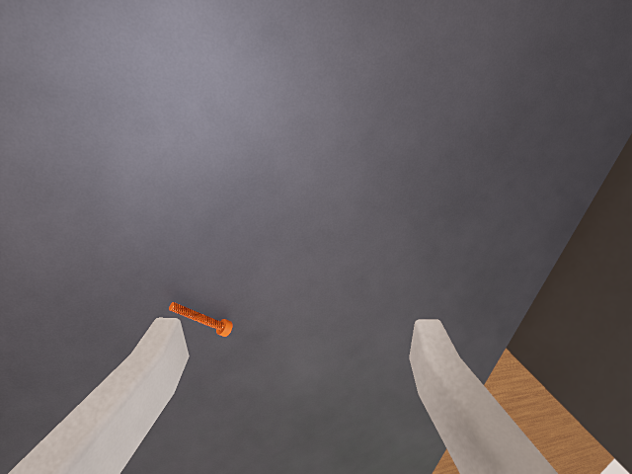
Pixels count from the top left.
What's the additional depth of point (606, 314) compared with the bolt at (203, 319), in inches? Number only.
12.4
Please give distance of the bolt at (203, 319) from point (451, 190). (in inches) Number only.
5.2
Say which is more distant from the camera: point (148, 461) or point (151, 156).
point (148, 461)
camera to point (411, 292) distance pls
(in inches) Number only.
8.6
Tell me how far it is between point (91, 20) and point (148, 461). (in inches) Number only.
8.7
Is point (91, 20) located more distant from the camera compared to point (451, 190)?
no
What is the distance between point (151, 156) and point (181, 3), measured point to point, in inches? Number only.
2.0
